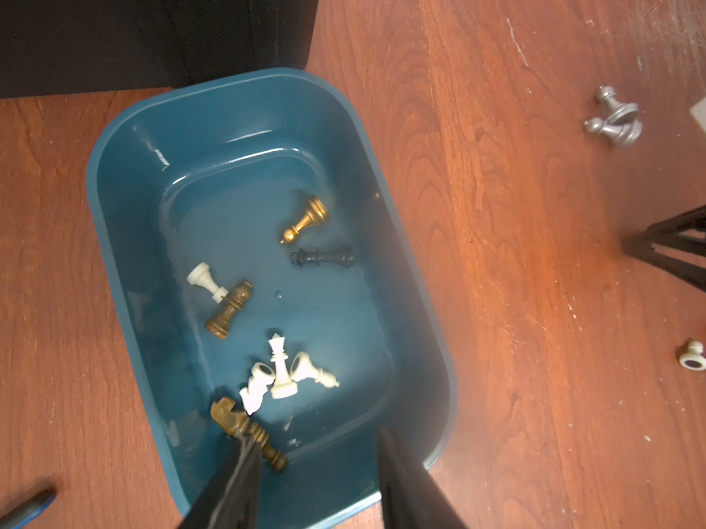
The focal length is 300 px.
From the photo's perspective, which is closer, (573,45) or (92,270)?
(92,270)

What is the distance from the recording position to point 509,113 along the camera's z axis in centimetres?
30.5

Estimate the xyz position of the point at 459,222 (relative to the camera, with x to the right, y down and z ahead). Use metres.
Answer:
(0.092, -0.034, 0.274)

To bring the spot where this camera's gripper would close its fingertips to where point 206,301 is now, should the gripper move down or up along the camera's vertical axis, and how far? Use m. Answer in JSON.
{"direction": "up", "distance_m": 0.026}

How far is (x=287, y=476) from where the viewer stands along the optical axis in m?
0.20

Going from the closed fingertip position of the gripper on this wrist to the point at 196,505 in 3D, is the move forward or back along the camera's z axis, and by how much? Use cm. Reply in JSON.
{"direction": "back", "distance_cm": 3.7}

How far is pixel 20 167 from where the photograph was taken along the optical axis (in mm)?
199

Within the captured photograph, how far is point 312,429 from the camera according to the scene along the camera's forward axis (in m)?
0.21

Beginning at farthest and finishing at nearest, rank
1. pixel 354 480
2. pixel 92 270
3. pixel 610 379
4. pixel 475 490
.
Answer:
pixel 610 379, pixel 475 490, pixel 92 270, pixel 354 480

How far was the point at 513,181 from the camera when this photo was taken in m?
0.29

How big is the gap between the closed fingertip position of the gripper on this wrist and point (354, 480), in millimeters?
107

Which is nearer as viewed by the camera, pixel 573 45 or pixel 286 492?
pixel 286 492

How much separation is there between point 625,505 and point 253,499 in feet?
1.12

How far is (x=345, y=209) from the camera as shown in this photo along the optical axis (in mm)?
240

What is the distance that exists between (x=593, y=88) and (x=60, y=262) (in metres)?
0.50

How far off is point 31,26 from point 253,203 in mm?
152

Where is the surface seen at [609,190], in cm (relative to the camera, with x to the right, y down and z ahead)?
(24.4, -6.6, 31.4)

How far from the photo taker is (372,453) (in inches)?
7.61

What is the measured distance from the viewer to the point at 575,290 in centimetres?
28.9

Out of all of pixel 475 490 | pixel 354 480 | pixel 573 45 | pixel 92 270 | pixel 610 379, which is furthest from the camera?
pixel 573 45

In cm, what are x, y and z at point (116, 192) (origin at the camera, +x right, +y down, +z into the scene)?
(-14.4, -4.1, 16.6)

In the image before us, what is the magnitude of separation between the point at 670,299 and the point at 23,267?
21.48 inches

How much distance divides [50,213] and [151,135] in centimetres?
10.8

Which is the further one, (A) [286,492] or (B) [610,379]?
(B) [610,379]

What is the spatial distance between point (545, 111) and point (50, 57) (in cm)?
40.8

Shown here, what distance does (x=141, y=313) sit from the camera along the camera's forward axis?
15.6cm

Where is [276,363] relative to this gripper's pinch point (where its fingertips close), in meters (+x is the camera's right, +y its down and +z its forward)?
(-0.047, 0.016, 0.118)
